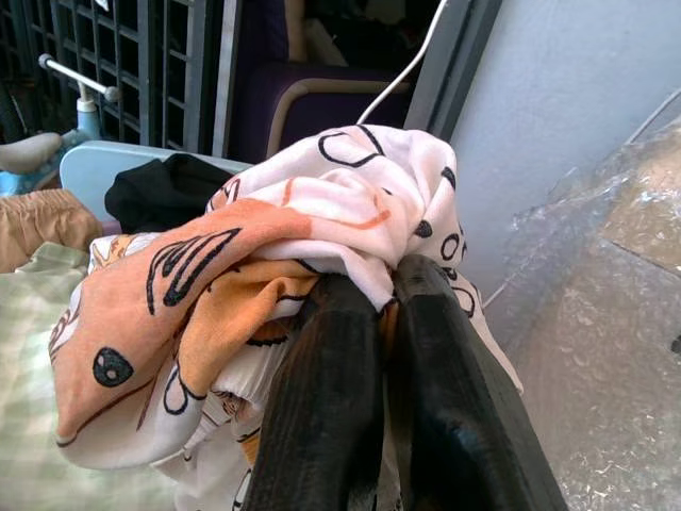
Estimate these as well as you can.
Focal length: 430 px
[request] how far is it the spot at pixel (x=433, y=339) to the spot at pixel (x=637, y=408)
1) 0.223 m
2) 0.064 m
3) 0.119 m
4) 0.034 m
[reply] 1
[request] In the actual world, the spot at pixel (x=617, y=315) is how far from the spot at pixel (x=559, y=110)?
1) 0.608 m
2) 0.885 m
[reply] 1
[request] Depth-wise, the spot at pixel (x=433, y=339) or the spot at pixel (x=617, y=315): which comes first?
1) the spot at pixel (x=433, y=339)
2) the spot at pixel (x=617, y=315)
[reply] 1
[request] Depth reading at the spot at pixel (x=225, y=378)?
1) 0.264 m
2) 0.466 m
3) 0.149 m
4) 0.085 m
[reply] 4
